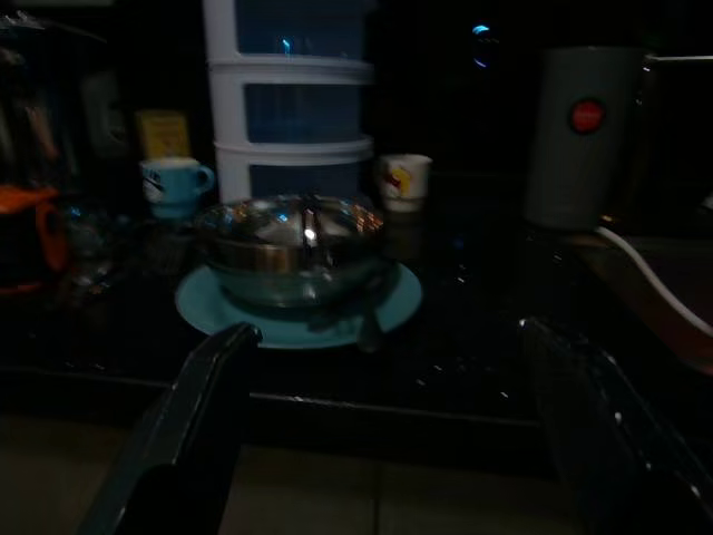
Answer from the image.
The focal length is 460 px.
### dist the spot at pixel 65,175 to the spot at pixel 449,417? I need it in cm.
62.4

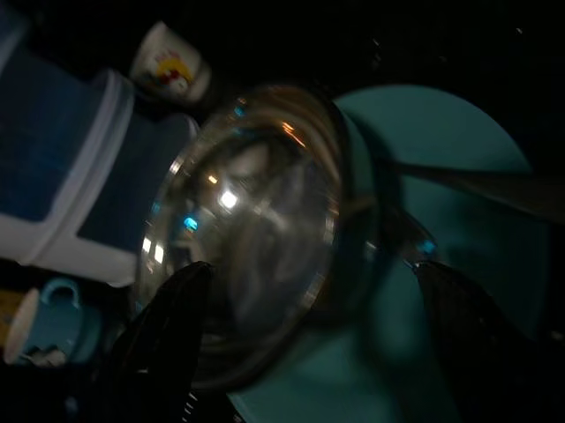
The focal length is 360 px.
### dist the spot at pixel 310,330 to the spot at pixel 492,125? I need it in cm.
12.6

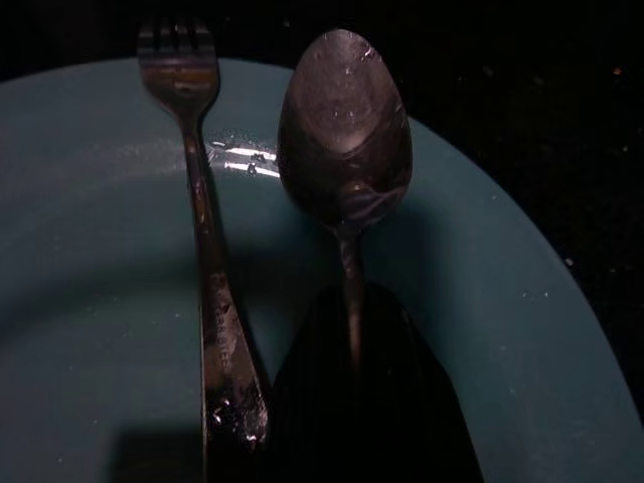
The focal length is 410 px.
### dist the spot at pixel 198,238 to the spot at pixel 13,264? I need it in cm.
5.1

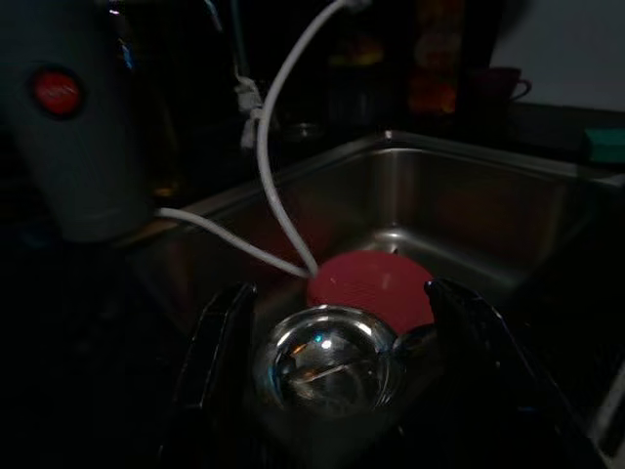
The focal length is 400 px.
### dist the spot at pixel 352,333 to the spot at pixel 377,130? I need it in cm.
38.4

